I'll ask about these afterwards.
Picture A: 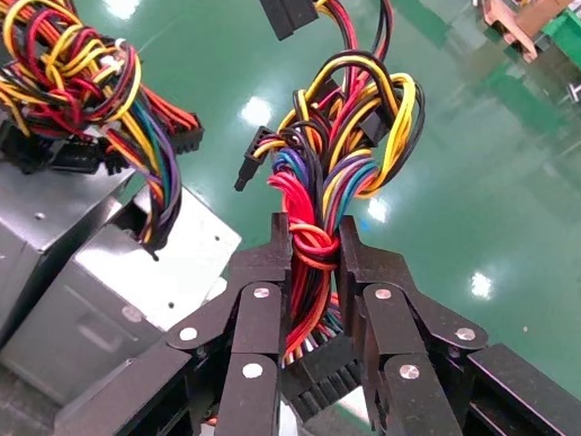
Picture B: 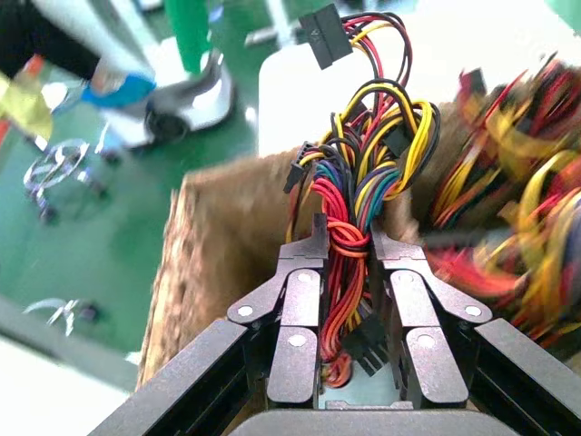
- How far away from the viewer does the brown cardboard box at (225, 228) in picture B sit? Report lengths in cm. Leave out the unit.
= 27
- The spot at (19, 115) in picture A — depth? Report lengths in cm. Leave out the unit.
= 22
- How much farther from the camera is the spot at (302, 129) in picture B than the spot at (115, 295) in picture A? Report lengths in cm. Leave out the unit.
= 50
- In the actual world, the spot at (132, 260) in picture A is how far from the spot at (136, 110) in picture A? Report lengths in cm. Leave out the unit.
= 8
